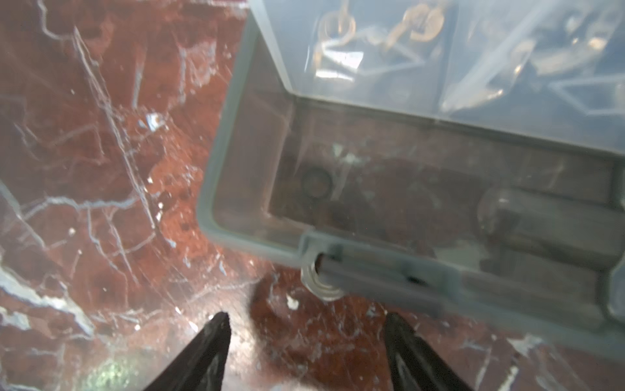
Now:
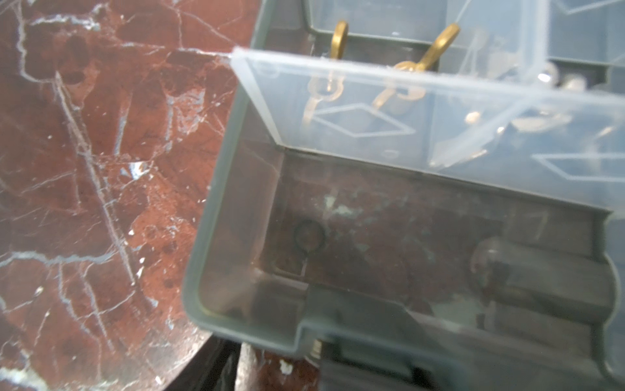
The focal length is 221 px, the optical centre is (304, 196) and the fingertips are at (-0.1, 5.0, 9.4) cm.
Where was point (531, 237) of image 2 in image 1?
[543, 185]
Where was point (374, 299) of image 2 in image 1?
[379, 242]
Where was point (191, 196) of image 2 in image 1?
[204, 146]
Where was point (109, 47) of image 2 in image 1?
[124, 1]
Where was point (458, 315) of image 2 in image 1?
[461, 260]
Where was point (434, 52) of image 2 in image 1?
out of view
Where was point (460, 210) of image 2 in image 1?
[471, 158]
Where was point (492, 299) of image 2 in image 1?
[498, 246]
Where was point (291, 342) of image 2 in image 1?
[296, 251]
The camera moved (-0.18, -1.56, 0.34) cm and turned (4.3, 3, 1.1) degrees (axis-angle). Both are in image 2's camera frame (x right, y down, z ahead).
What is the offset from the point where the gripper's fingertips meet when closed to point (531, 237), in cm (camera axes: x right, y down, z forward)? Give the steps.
Same point in image 1: (543, 185)
Lens distortion: small
Corrected for the turn = (543, 185) rotated by (-4.3, -3, -1.1) degrees = (519, 198)
Shift in y = 198 - 237 = -39 px
Pixels from centre = 198 - 196 = 2 px
Depth = (focal length * move down - pixels from centre * move ahead) / shift = (221 * (-1.56) - 2 * 0.34) / (-39) = (-344.76 - 0.68) / (-39) = -345.44 / (-39) = 8.9 cm
Right of the camera ~ 9.2 cm
Down from the camera ~ 1.5 cm
From the fingertips = (right, down, depth) - fingertips = (9.2, 1.5, 8.9) - (-0.1, 5.0, 9.4) = (9.3, -3.5, -0.5) cm
Is that point where the fingertips would close? no
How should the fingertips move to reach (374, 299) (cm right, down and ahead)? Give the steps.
Same point in image 1: (379, 242)
Lens distortion: small, but non-square pixels can throw off triangulation
Estimated depth ~ 9.8 cm
Right of the camera ~ 3.2 cm
Down from the camera ~ 4.3 cm
From the fingertips = (right, down, depth) - fingertips = (3.2, 4.3, 9.8) - (-0.1, 5.0, 9.4) = (3.3, -0.7, 0.4) cm
Is that point where the fingertips would close? maybe
